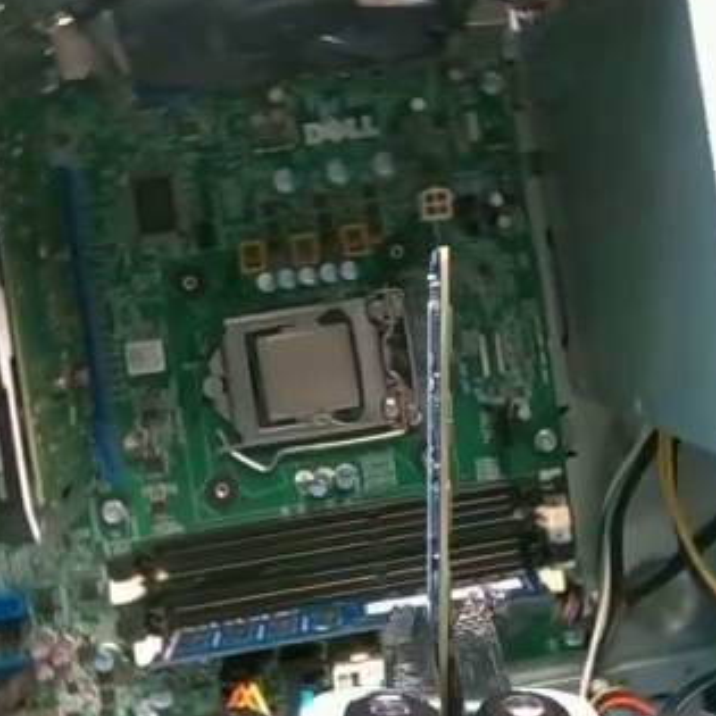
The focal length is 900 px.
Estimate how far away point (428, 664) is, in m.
0.136
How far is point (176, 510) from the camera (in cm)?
32.2
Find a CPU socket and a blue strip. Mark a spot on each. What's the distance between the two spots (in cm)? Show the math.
CPU socket: pixel (319, 371), depth ≈ 32.1 cm
Blue strip: pixel (71, 182), depth ≈ 31.8 cm
Offset in the image plane ≈ 11.0 cm
Depth offset = 32.1 - 31.8 = 0.3 cm
Distance = √(offset in the image plane² + depth offset²) = √(11.0² + 0.3²) = 11.0 cm
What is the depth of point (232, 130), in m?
0.325
